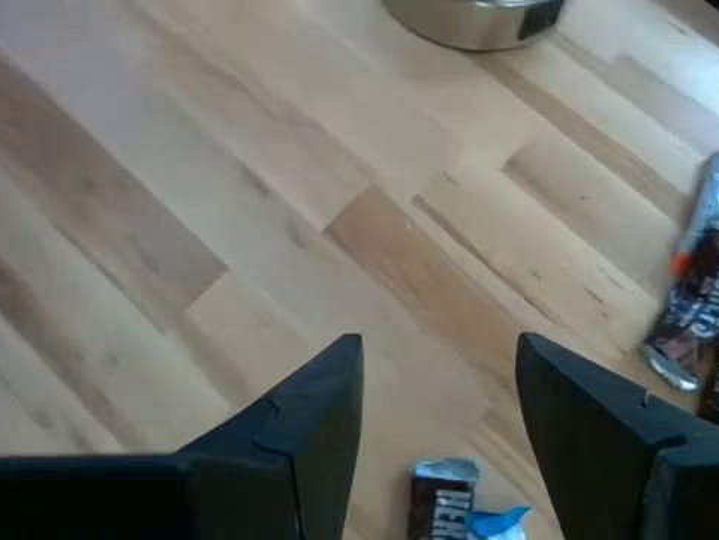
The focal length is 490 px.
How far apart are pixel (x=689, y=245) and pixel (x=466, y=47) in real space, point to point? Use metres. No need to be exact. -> 0.16 m or so.
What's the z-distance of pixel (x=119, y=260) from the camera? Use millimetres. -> Somewhere near 249 mm.
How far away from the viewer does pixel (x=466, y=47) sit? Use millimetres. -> 276 mm or so.
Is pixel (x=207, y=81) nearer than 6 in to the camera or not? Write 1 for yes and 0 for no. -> 0
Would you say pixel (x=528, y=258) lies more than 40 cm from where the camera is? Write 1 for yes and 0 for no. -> 0
